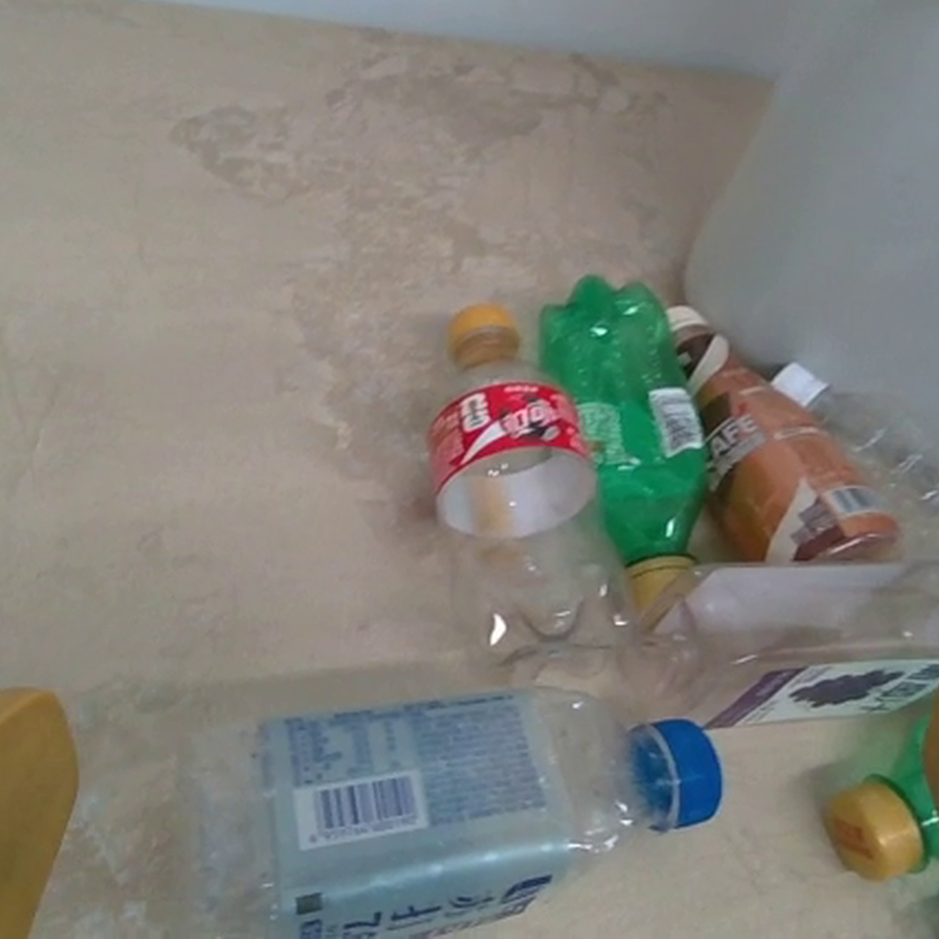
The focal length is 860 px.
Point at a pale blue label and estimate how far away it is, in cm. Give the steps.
Location: (421, 816)
Edges: (273, 837), (566, 803)
Apparent size = √((566 - 273)² + (837 - 803)²) = 295 px
Actual size ≈ 7.8 cm
Depth = focal length × actual size / apparent size = 860 × 7.8 / 295 = 22.7 cm
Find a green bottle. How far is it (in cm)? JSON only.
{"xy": [608, 344], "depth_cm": 38.6}
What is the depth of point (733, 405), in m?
0.379
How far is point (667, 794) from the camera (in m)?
0.261
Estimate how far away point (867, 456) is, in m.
0.379
